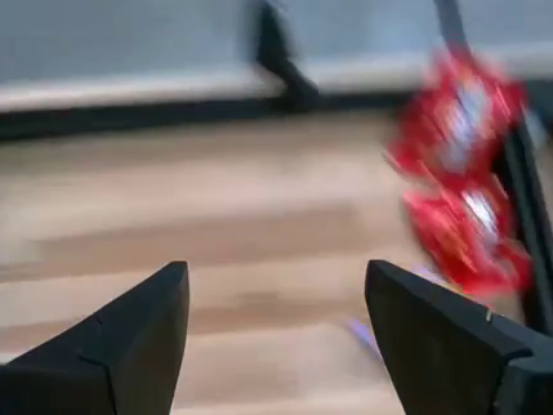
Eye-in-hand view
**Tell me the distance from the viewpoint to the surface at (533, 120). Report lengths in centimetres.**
Maybe 30.4 cm.

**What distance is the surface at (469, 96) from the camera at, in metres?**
Maybe 0.290 m.

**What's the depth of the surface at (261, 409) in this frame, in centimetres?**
The surface at (261, 409) sits about 26.2 cm away.

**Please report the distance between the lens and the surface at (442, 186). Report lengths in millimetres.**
Roughly 299 mm from the viewpoint.

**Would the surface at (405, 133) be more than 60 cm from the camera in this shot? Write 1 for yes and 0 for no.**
0

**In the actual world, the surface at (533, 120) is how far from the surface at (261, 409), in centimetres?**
Around 26.9 cm, point to point.

